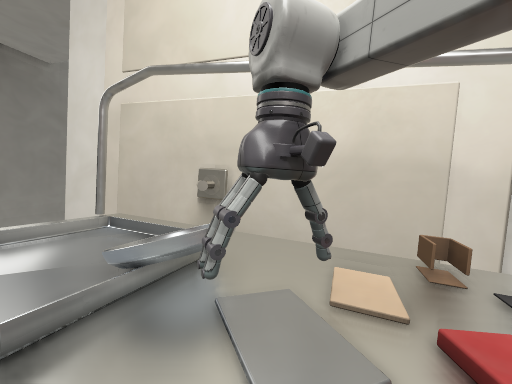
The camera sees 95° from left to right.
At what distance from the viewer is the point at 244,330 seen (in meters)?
0.26

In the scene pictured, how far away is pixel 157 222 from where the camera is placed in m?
0.82

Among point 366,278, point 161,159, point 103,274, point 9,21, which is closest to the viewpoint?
point 103,274

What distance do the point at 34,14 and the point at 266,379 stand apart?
166.46 inches

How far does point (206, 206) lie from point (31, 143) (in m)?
4.45

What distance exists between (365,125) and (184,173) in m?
0.87

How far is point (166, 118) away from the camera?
1256 mm

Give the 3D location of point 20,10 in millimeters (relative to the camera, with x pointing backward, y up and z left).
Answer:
(-2675, 2055, 2667)

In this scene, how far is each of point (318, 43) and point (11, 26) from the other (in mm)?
4646

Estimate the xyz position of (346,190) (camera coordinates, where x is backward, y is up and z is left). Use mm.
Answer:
(-950, 6, -364)

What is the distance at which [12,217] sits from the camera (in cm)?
373.0

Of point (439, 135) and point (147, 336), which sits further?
point (439, 135)

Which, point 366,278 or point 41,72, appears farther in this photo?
point 41,72

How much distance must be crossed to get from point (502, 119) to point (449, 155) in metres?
0.18

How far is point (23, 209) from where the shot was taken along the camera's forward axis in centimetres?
385.0

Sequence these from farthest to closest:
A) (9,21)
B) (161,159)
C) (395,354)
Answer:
(9,21) > (161,159) > (395,354)

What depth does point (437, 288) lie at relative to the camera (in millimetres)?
427

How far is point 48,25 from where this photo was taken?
2.93m

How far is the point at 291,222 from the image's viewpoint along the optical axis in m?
1.03

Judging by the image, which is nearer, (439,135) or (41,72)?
(439,135)

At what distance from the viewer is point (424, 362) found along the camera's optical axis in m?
0.24

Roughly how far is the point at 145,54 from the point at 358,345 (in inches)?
61.45

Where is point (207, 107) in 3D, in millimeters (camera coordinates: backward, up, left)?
(-1166, 417, 239)
